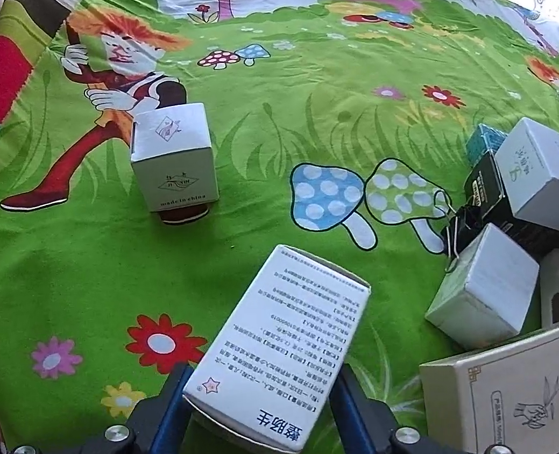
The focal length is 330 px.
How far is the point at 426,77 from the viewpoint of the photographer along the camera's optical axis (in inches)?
10.85

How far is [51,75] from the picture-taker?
18.2 centimetres

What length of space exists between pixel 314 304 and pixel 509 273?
0.088 metres

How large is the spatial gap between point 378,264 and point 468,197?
87 millimetres

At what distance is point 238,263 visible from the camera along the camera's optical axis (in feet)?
0.531

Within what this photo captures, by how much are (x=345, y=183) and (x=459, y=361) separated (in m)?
0.125

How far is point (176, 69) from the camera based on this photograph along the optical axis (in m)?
0.266

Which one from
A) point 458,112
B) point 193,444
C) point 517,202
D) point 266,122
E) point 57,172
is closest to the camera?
point 193,444

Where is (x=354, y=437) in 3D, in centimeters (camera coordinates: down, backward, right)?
(5.7, -7.7, 2.2)

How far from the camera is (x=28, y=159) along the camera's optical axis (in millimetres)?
154

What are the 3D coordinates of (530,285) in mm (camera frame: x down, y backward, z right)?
(20, -115, 111)

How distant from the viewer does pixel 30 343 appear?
10.6cm

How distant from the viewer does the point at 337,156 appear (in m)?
0.206

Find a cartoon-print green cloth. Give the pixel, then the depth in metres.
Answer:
(320, 136), 0.216 metres

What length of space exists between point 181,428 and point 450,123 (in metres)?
0.271

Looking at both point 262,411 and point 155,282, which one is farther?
point 155,282

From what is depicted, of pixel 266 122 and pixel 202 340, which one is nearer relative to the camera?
pixel 202 340

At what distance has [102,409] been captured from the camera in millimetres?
100
